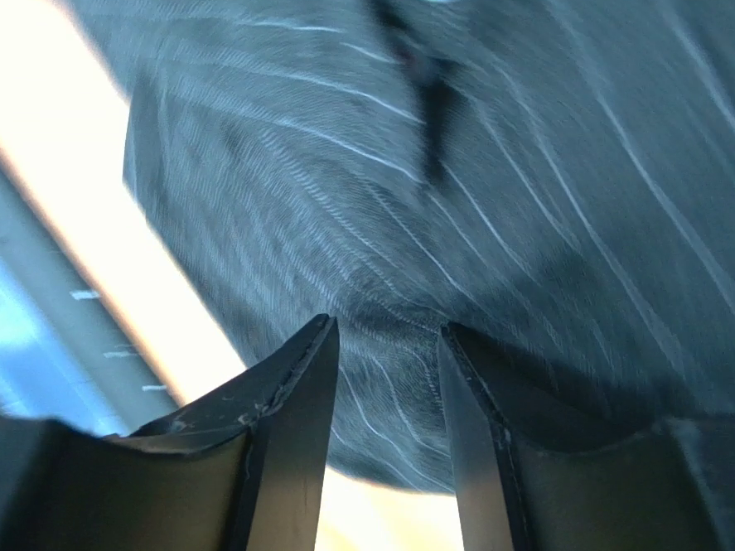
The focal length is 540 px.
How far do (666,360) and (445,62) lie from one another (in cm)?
8.5

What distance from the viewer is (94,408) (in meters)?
0.429

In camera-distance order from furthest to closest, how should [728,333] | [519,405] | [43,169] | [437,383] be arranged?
[43,169] → [437,383] → [728,333] → [519,405]

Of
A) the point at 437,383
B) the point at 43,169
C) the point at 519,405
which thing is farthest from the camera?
the point at 43,169

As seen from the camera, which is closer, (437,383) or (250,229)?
(437,383)

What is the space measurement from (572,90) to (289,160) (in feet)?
0.278

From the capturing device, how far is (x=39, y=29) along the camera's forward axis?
0.719 feet

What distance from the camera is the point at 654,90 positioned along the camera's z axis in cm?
9.9

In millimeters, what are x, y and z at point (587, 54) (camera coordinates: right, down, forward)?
(44, -44, 103)

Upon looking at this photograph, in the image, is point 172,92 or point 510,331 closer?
point 510,331

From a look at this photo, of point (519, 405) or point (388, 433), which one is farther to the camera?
point (388, 433)

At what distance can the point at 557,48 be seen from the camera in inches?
4.18

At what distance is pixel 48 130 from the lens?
25.9 cm

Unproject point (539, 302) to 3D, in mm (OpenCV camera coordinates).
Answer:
(43, 7, 132)

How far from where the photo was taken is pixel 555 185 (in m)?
0.118

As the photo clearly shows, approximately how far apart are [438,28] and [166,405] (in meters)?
0.294

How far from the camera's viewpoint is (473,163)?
12.9cm

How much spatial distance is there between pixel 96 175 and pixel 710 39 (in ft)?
0.802

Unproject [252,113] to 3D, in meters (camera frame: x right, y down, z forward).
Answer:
(-0.035, -0.049, 0.163)

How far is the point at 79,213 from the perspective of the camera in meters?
0.283

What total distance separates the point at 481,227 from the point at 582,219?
0.025 metres

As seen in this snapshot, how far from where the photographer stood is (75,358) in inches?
15.67
